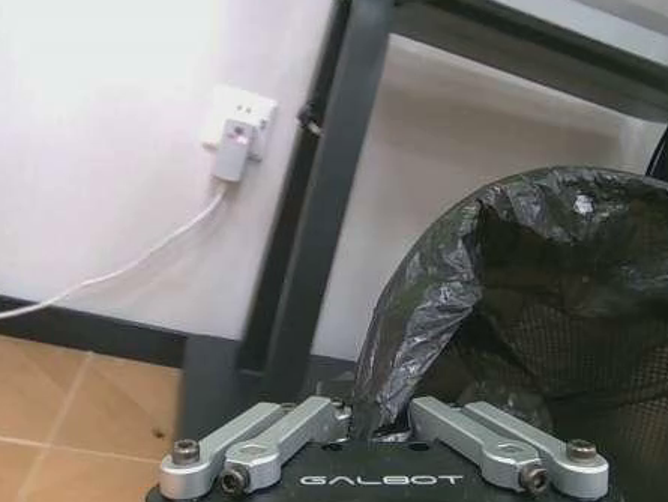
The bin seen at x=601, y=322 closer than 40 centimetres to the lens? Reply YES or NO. YES
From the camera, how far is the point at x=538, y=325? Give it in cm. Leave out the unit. 25
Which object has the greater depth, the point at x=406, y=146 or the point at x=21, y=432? point at x=406, y=146
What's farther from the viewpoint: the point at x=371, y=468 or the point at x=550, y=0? point at x=550, y=0
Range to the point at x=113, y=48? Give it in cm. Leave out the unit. 78
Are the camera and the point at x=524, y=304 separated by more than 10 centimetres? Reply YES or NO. YES
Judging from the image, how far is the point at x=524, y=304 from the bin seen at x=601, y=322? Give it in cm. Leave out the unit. 3
